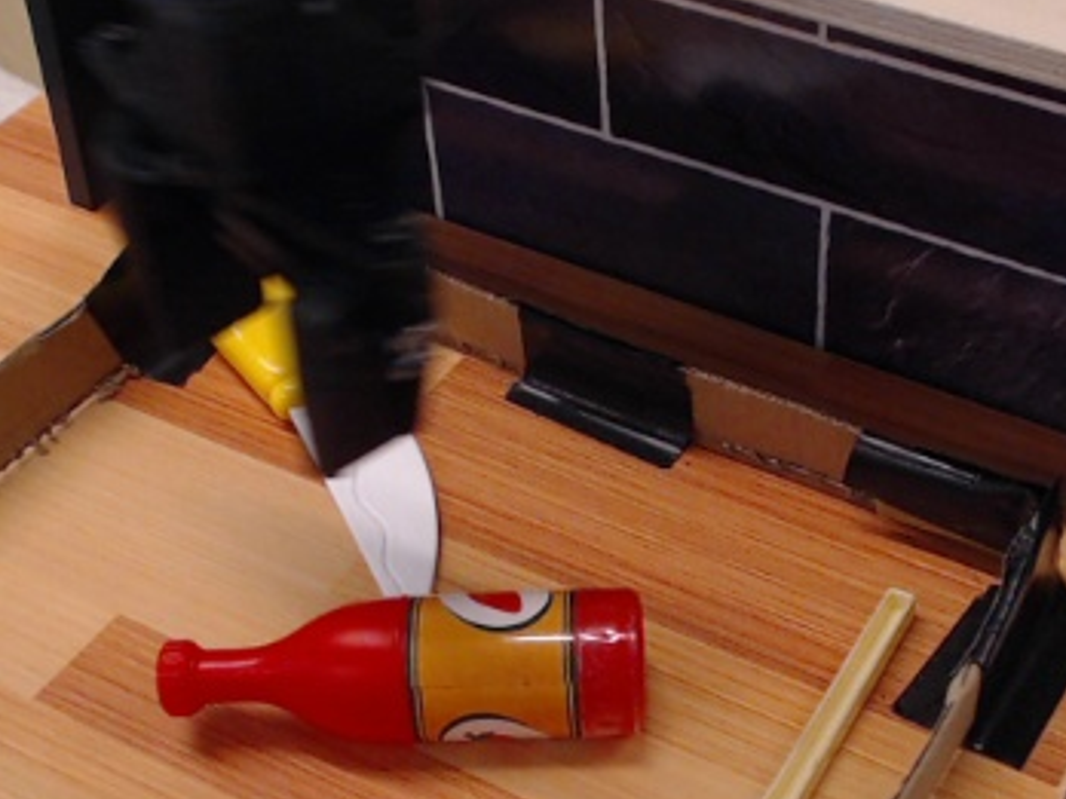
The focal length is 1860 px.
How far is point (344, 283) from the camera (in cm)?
35.3
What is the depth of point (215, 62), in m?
0.332
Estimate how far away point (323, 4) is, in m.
0.341
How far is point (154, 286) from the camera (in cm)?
40.5
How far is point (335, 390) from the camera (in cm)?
36.3
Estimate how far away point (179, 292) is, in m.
0.409
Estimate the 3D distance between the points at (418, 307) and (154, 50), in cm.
6.7
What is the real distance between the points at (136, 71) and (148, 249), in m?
0.038
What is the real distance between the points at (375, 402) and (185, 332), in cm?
6.0
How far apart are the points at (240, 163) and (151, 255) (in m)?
0.059
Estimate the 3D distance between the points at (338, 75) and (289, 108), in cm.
1.2
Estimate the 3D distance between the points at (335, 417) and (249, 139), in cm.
5.7
